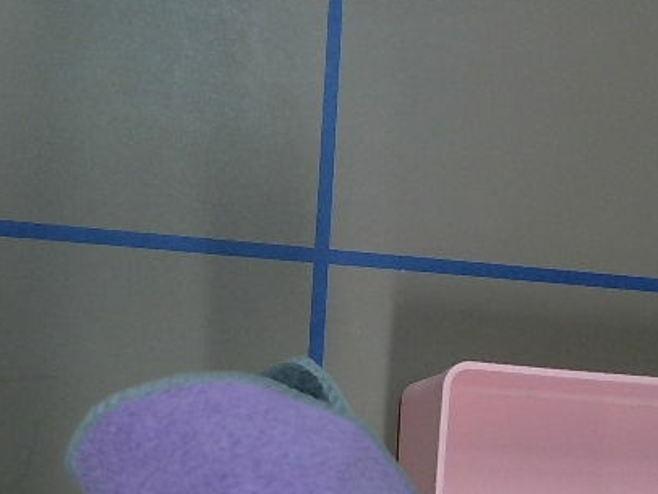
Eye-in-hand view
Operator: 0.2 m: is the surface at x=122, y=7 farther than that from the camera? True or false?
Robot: True.
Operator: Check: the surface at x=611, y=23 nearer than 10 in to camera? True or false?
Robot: False.
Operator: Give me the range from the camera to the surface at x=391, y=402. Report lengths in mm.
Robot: Maybe 490 mm.
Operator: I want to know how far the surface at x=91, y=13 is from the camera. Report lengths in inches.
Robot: Looks like 19.6 in.
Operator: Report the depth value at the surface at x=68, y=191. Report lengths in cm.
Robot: Depth: 47.2 cm.
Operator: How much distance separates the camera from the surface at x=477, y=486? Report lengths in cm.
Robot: About 48.8 cm.
